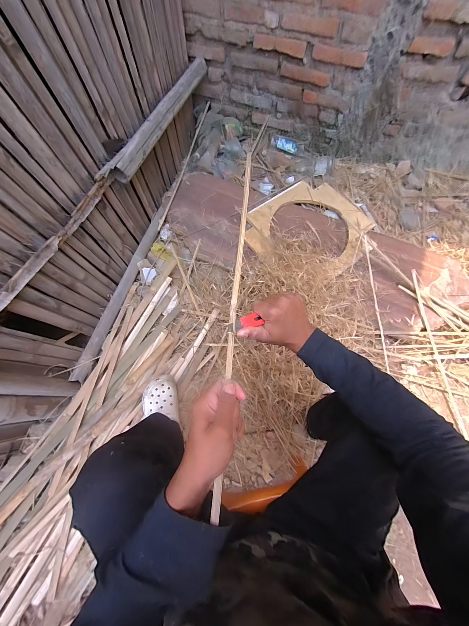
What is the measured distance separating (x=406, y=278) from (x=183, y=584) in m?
0.959

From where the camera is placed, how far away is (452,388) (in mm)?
791

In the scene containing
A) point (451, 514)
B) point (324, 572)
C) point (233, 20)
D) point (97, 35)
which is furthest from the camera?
point (233, 20)

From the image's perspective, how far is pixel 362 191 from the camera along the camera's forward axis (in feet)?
3.375

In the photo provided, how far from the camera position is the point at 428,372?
811 mm

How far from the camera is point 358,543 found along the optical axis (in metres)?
0.379

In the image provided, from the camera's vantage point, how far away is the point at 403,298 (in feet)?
2.697

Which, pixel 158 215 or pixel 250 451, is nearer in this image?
pixel 250 451

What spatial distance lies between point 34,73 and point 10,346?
60.4cm

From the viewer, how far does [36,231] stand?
546mm

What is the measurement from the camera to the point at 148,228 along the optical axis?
956 millimetres

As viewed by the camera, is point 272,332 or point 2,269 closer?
point 272,332

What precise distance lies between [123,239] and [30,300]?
38.2 centimetres

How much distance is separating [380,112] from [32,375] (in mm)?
1597

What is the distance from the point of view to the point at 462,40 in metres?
0.746

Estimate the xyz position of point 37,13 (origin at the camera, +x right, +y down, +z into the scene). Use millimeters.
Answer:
(-390, -592, 437)

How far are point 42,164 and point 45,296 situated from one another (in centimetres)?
32.3

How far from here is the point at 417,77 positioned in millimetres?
840

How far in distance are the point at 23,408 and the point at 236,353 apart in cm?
60.7

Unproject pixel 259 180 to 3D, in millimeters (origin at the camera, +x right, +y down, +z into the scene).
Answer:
(122, -648, 1078)

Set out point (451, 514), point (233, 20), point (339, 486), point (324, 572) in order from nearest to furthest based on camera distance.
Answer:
1. point (451, 514)
2. point (324, 572)
3. point (339, 486)
4. point (233, 20)

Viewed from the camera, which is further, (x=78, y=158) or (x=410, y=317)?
(x=410, y=317)

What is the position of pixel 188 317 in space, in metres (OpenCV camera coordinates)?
(-0.177, 0.019, 0.844)
